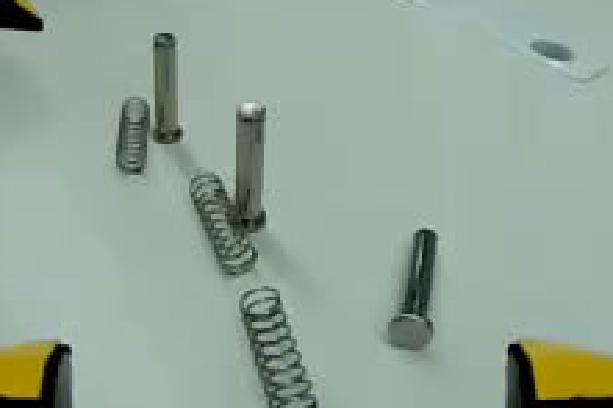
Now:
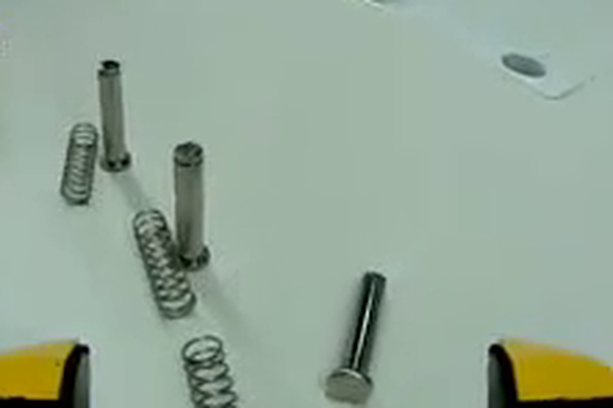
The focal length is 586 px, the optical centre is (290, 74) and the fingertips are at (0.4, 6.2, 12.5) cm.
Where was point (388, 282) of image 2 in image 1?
[438, 239]
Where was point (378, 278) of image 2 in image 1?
[430, 234]
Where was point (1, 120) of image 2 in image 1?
[48, 99]
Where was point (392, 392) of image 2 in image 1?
[448, 342]
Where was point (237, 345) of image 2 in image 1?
[295, 297]
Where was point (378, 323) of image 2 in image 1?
[433, 275]
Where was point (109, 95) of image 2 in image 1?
[164, 67]
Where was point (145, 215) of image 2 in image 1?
[203, 178]
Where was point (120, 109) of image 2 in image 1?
[174, 81]
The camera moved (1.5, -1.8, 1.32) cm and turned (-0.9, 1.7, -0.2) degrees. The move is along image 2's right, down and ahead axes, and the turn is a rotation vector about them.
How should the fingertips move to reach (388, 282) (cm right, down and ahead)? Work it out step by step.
Match in image 1: (438, 239)
Lens distortion: large, but it has little effect on this depth
With the camera's turn undone = (438, 239) rotated by (0.9, -1.7, 0.2) degrees = (418, 228)
Shift in y = 228 - 282 = -54 px
Pixels from centre = 228 - 74 = 154 px
Depth = (focal length * move down - pixels from centre * move ahead) / shift = (586 * (-1.8) - 154 * 1.32) / (-54) = (-1054.8 - 203.28) / (-54) = -1258.08 / (-54) = 23.3 cm
Right of the camera: about 4.1 cm
Down from the camera: about 8.8 cm
Offset = (right, down, depth) - fingertips = (4.1, 8.8, 23.3) - (0.4, 6.2, 12.5) = (3.7, 2.6, 10.8) cm
Between the fingers? no
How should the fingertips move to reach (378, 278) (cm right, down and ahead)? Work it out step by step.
Match in image 1: (430, 234)
Lens distortion: small
With the camera's turn undone = (430, 234) rotated by (0.9, -1.7, 0.2) degrees = (411, 224)
Shift in y = 224 - 278 = -54 px
Pixels from centre = 224 - 74 = 150 px
Depth = (focal length * move down - pixels from centre * move ahead) / shift = (586 * (-1.8) - 150 * 1.32) / (-54) = (-1054.8 - 198) / (-54) = -1252.8 / (-54) = 23.2 cm
Right of the camera: about 3.6 cm
Down from the camera: about 8.5 cm
Offset = (right, down, depth) - fingertips = (3.6, 8.5, 23.2) - (0.4, 6.2, 12.5) = (3.2, 2.3, 10.7) cm
Between the fingers? no
